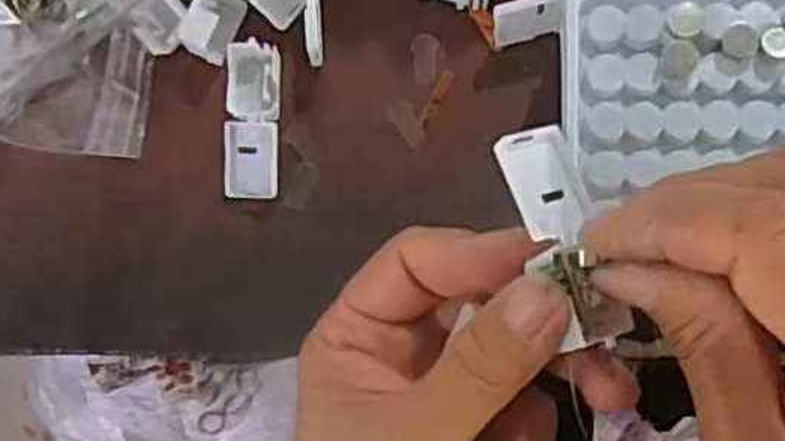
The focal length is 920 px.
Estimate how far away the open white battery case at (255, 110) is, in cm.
33.5
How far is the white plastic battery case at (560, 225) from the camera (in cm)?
22.7
